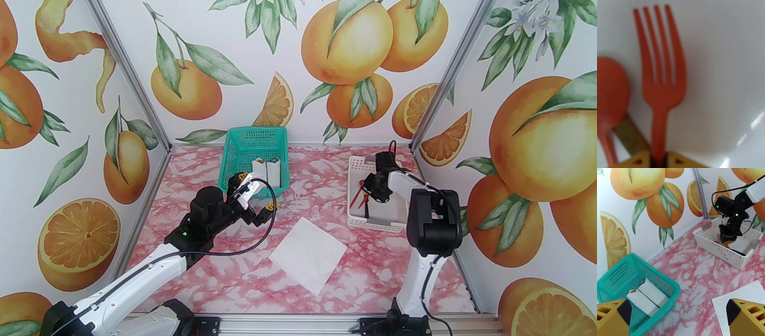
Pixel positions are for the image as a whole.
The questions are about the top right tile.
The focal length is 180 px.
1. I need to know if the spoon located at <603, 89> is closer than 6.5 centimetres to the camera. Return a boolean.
false
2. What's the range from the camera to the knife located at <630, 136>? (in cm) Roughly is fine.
about 10 centimetres
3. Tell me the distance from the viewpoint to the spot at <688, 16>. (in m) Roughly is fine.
about 0.08 metres
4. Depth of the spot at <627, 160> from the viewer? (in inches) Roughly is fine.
about 3 inches
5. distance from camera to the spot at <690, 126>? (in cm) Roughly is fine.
about 10 centimetres
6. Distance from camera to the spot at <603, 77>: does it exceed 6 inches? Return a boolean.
false
